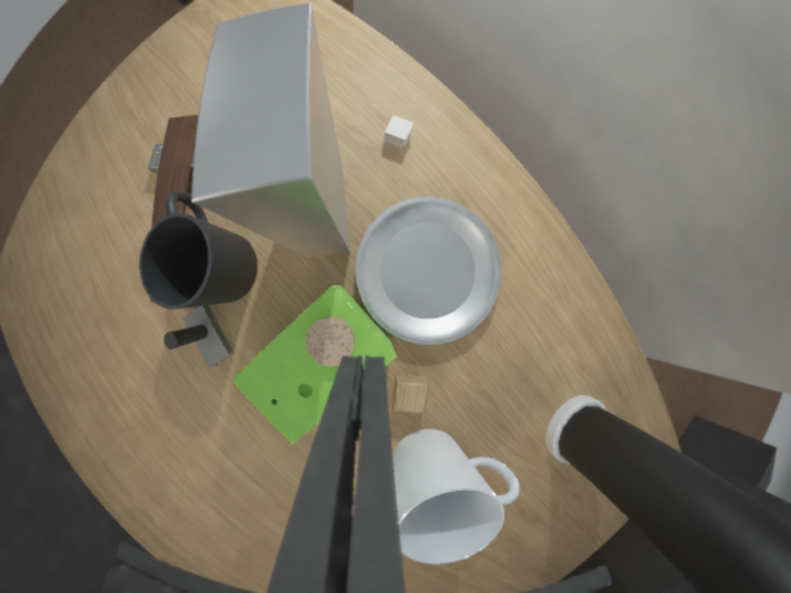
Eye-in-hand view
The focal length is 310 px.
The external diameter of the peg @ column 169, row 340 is 1.5 centimetres.
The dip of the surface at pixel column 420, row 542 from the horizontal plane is 87°.
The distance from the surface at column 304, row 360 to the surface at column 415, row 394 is 11.1 centimetres.
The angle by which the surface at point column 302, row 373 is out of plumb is 90°.
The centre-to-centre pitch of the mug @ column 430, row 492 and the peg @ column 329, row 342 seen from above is 17.4 centimetres.
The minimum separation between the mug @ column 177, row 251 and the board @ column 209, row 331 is 0.8 centimetres.
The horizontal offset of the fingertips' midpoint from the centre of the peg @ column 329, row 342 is 2.8 centimetres.
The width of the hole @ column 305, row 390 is 1.2 centimetres.
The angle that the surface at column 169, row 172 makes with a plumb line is 81°.
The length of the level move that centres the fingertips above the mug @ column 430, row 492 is 17.1 centimetres.
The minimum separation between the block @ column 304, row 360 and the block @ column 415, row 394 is 2.9 centimetres.
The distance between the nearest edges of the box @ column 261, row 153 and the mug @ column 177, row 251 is 5.3 centimetres.
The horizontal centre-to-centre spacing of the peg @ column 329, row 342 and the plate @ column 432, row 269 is 10.4 centimetres.
